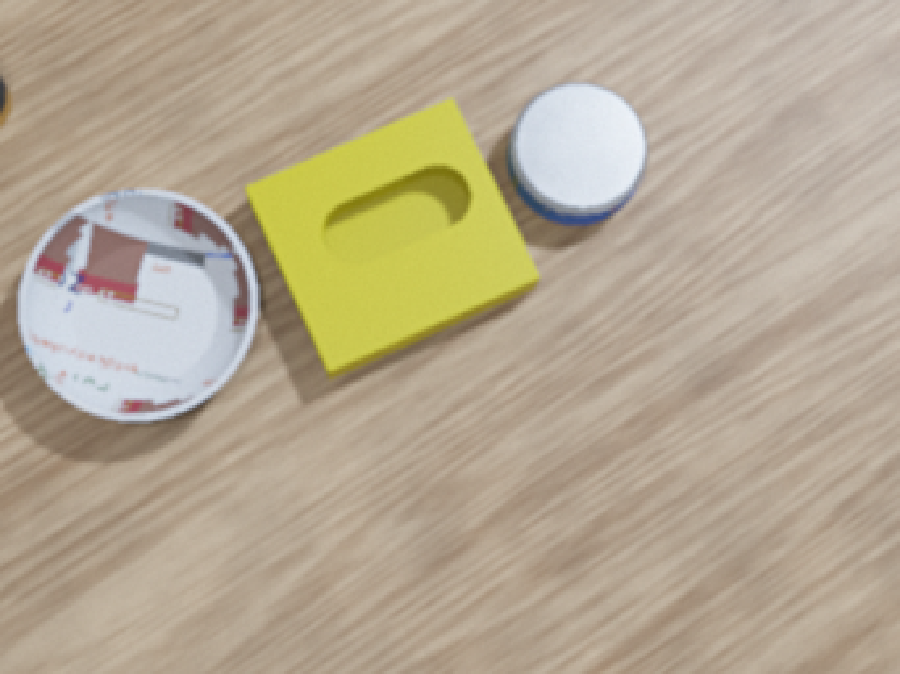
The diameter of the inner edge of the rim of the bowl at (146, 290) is 13.3 centimetres.
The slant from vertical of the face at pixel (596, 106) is 89°.
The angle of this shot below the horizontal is 79°.
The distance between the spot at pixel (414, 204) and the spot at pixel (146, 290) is 17.3 centimetres.
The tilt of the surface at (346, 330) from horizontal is 0°.
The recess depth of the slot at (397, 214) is 2.5 centimetres.
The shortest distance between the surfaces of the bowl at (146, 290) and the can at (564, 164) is 17.0 centimetres.
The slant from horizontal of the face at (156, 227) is 43°.
